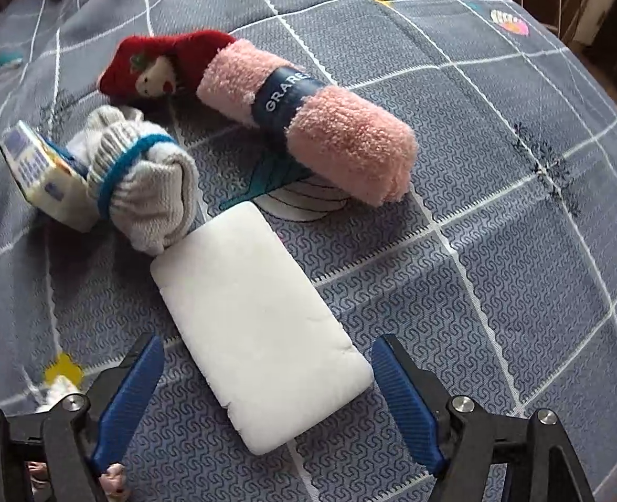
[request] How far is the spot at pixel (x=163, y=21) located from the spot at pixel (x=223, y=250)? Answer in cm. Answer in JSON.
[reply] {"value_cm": 23.8}
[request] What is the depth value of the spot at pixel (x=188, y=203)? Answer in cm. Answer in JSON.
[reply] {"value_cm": 13.0}
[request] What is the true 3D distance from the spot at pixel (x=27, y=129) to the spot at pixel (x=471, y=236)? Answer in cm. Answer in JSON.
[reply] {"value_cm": 25.4}
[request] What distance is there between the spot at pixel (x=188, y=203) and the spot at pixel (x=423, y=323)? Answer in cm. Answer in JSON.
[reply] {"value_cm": 11.7}
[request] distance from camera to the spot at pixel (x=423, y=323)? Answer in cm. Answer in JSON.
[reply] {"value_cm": 13.9}
